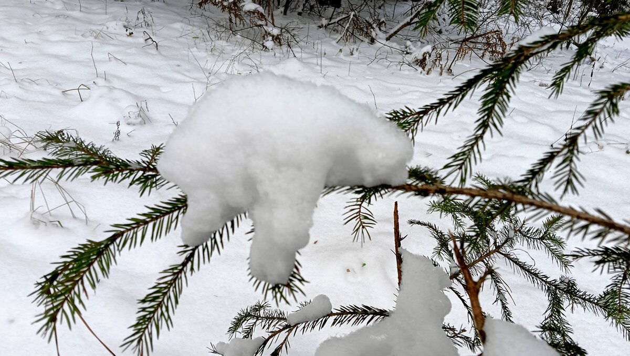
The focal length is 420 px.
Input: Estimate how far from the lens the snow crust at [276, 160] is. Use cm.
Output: It's roughly 35.6 centimetres from the lens.
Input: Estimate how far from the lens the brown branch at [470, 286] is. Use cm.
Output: It's roughly 39.6 centimetres from the lens.
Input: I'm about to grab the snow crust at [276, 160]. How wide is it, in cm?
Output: About 19.7 centimetres.
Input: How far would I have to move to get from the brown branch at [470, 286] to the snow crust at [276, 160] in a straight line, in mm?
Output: It's about 216 millimetres.
